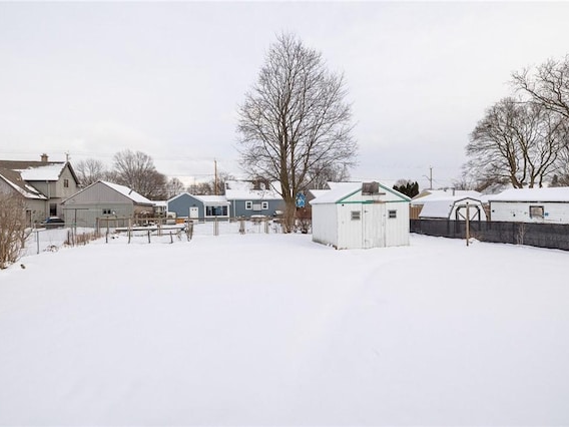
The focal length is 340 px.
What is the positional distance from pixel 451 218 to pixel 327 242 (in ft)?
38.6

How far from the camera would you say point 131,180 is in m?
60.7

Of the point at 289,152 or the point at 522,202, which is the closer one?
the point at 522,202

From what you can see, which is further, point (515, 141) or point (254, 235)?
point (515, 141)

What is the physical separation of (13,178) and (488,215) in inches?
1607

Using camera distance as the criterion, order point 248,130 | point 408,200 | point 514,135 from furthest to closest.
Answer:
point 514,135 > point 248,130 > point 408,200

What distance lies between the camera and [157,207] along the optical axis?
5018cm

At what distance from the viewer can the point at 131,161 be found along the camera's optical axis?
2404 inches

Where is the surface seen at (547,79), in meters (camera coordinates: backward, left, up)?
(-24.04, -18.73, 9.52)

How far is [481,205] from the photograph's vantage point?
21.0 m

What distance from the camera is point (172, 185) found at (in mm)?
77265

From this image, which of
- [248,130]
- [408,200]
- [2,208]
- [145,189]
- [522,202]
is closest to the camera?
[2,208]

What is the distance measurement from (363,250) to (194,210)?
2906 centimetres

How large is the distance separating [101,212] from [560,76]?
128ft

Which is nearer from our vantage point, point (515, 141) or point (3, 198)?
point (3, 198)

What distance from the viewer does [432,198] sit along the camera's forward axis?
85.2 ft

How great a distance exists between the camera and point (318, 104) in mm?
23150

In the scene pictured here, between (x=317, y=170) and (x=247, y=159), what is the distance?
191 inches

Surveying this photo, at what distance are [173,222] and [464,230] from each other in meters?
23.6

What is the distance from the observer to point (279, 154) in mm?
23251

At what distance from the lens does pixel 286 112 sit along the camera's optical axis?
908 inches

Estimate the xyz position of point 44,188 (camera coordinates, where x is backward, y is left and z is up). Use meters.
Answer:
(-34.35, 24.31, 2.49)

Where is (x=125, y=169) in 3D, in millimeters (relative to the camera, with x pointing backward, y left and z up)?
(-61056, 28617, 7851)
